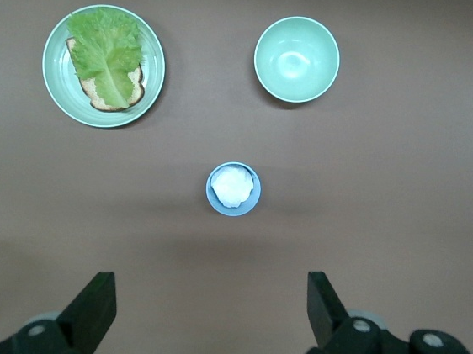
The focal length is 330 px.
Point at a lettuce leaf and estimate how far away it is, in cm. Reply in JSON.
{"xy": [106, 51], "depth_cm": 52.0}
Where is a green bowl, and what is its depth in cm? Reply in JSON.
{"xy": [296, 51], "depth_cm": 55.0}
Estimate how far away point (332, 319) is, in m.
0.113
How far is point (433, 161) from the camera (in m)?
0.580
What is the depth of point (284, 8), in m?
0.557
